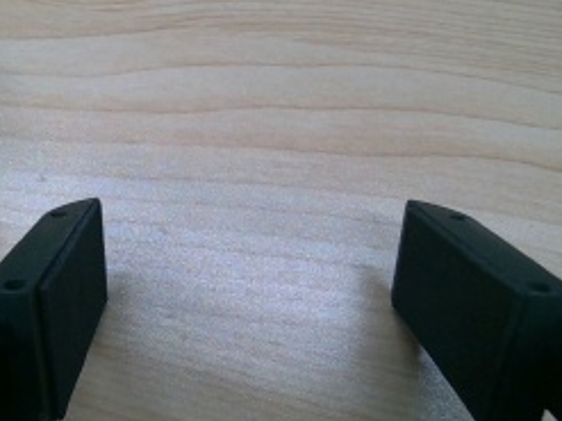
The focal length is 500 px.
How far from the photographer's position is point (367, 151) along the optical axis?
13.2 cm

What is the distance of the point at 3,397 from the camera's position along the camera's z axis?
0.062 metres

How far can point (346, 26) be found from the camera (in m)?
0.154

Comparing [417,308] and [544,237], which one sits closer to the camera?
[417,308]

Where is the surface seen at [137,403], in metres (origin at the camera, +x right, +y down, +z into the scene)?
(-0.028, 0.038, 0.093)

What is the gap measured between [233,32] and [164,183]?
0.056 metres

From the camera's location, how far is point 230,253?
0.112m

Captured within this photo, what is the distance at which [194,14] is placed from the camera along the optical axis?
14.9cm

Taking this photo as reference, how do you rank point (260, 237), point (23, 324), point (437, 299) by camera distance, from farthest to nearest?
1. point (260, 237)
2. point (437, 299)
3. point (23, 324)

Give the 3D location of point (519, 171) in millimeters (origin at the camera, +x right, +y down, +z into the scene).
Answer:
(59, -10, 135)

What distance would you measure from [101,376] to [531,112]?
13.0 centimetres

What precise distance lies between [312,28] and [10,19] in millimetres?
91

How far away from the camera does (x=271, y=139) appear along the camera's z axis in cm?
12.9

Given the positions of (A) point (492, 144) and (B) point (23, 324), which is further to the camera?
(A) point (492, 144)

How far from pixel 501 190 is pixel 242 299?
2.80 inches

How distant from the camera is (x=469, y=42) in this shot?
0.157m

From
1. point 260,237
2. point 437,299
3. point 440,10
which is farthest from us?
point 440,10

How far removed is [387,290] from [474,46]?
0.085m

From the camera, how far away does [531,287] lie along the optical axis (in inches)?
2.75

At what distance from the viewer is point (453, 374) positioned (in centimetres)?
8.0

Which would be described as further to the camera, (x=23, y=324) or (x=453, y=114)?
(x=453, y=114)

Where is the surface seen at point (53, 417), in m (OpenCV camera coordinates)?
(-0.031, 0.029, 0.064)

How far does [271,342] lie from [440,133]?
0.073m
